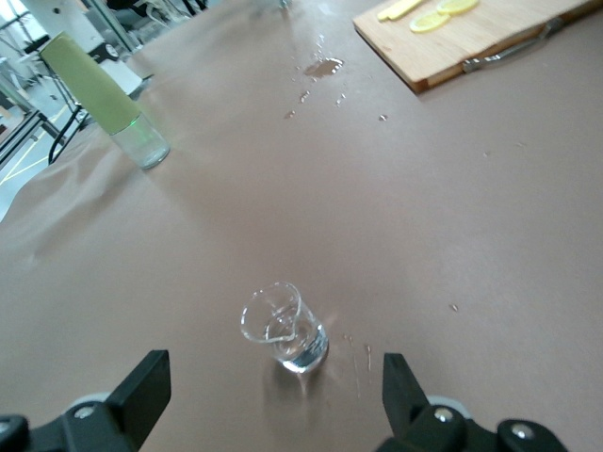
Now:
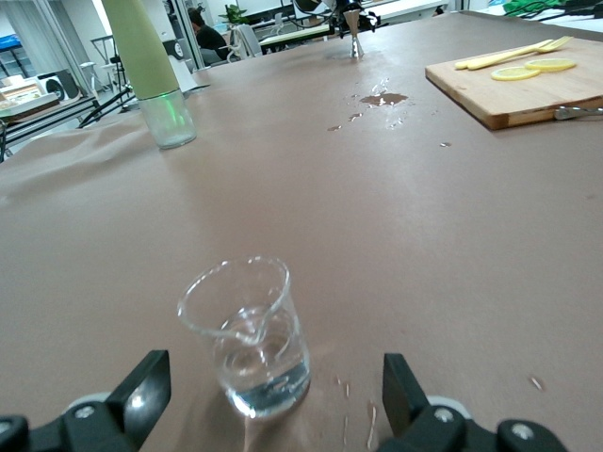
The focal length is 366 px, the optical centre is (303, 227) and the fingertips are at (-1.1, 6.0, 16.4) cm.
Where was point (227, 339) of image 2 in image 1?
[276, 341]
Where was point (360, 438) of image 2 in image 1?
[364, 366]
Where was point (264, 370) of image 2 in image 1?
[300, 344]
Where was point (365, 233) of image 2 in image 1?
[339, 222]
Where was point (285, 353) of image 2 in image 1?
[310, 332]
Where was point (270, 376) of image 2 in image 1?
[305, 346]
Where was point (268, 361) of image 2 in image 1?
[303, 340]
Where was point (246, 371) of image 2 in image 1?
[290, 350]
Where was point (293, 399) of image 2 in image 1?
[321, 355]
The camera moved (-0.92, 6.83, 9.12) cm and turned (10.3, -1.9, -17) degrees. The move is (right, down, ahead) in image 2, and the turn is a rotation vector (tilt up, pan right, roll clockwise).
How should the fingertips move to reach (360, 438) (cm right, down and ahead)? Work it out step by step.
Same point in image 1: (364, 366)
Lens distortion: small
Without the rotation = (364, 366) rotated by (-10.3, 1.9, 17) degrees = (325, 463)
Disparity in x = 325 - 360 = -35 px
Pixels from centre = 325 - 303 = 22 px
Depth = (focal length * move right - pixels from centre * move ahead) / disparity = (366 * (-0.92) - 22 * 9.12) / (-35) = (-336.72 - 200.64) / (-35) = -537.36 / (-35) = 15.4 cm
Right of the camera = (x - centre x) * depth / focal length = (360 - 303) * 15.4 / 366 = 2.4 cm
Down from the camera = (y - centre y) * depth / focal length = (438 - 227) * 15.4 / 366 = 8.9 cm
From the fingertips = (right, down, depth) - fingertips = (2.4, 8.9, 15.4) - (-1.1, 6.0, 16.4) = (3.5, 2.9, -1.0) cm
Would closing now pinch that exact spot? no
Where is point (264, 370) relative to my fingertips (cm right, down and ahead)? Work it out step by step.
Same point in image 1: (300, 344)
Lens distortion: small
Without the rotation = (300, 344) rotated by (-10.3, 1.9, 17) degrees = (265, 416)
Disparity in y = 416 - 370 = 46 px
Pixels from centre = 416 - 227 = 189 px
Depth = (focal length * move down - pixels from centre * move ahead) / disparity = (366 * 6.83 - 189 * 9.12) / 46 = (2499.78 - 1723.68) / 46 = 776.1 / 46 = 16.9 cm
Right of the camera = (x - centre x) * depth / focal length = (264 - 303) * 16.9 / 366 = -1.8 cm
Down from the camera = (y - centre y) * depth / focal length = (370 - 227) * 16.9 / 366 = 6.6 cm
From the fingertips = (right, down, depth) - fingertips = (-1.8, 6.6, 16.9) - (-1.1, 6.0, 16.4) = (-0.7, 0.6, 0.5) cm
Would closing now pinch that exact spot? maybe
